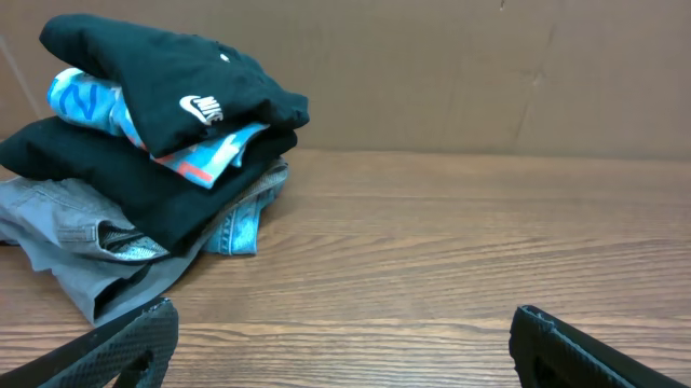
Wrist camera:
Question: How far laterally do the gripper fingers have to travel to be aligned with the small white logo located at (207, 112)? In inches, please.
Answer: 4.3 in left

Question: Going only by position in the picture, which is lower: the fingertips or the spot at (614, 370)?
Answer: the spot at (614, 370)

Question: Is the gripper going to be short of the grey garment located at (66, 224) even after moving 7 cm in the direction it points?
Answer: yes

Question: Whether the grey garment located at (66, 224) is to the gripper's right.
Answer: no

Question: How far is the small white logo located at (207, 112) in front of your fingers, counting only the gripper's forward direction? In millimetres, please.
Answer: approximately 202 mm

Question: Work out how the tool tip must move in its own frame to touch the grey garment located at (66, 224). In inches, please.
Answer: 8.7 in left, 2.7 in down, 6.4 in forward

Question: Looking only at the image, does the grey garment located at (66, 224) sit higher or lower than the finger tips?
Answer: higher

